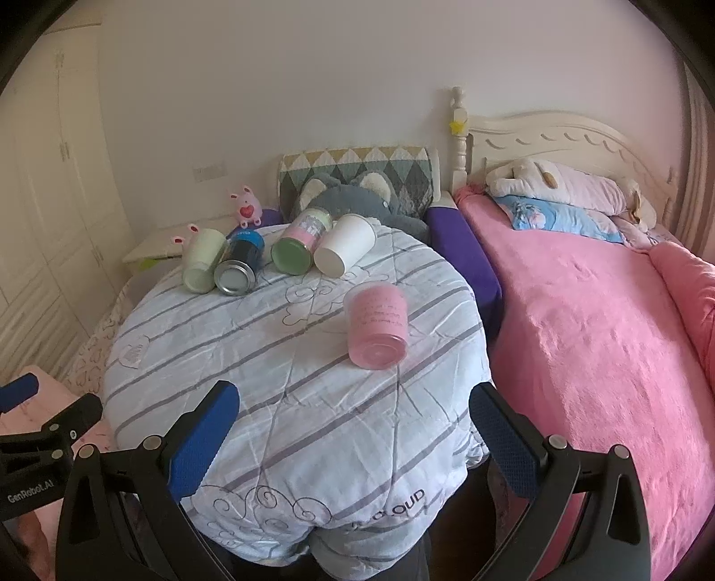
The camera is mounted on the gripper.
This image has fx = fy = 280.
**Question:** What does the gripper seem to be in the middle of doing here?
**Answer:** Picking up or arranging cylindrical containers

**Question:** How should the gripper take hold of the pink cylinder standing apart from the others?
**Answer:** Gently, by its sides

**Question:** Which has the larger depth value, the striped round table cover seen at x=286, y=380 or the point at x=460, y=202? Answer in a sentence.
**Answer:** The point at x=460, y=202 is more distant.

**Question:** In the actual world, the striped round table cover seen at x=286, y=380 is how far from the pink cup seen at x=378, y=323? Give it in cm. Answer in a sentence.
**Answer:** I'd say 10.8 cm.

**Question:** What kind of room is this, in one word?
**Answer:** Bedroom

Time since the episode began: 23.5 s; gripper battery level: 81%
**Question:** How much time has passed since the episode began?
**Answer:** 23.5 seconds have passed since the episode began.

